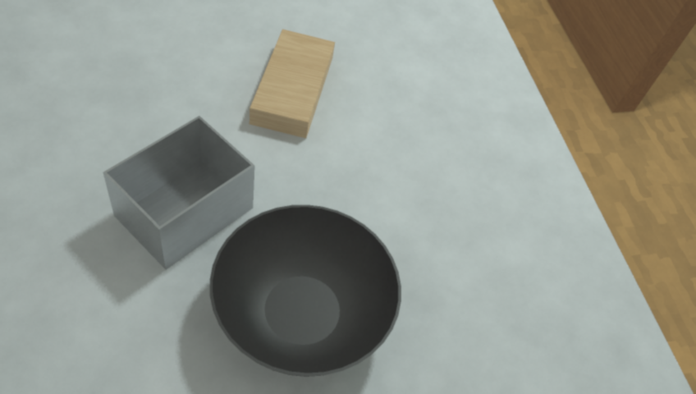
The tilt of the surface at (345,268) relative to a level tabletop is 43 deg.
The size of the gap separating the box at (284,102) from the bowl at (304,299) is 0.151 m.
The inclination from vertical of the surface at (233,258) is 29 deg.
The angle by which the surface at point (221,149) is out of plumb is 0 deg.
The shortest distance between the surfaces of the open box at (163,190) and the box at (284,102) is 0.083 m.
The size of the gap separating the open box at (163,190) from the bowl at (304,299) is 0.039 m.
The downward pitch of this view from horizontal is 53 deg.
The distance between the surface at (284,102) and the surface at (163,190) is 0.189 m.
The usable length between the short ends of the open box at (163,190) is 0.120 m.
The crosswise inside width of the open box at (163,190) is 0.088 m.
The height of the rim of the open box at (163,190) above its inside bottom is 0.079 m.
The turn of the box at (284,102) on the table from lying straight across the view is 78 deg.
